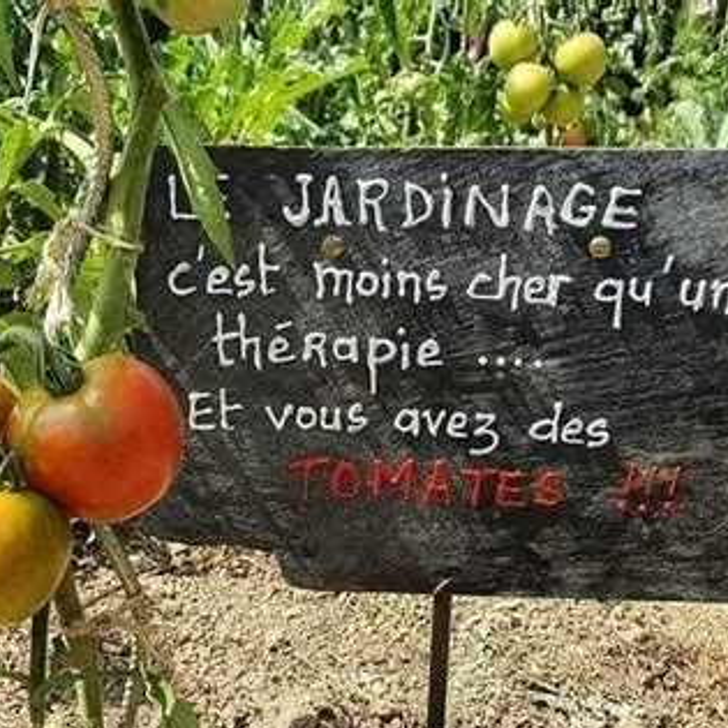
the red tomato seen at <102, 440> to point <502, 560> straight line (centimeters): 43
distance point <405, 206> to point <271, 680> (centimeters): 47
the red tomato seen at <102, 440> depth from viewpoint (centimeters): 93
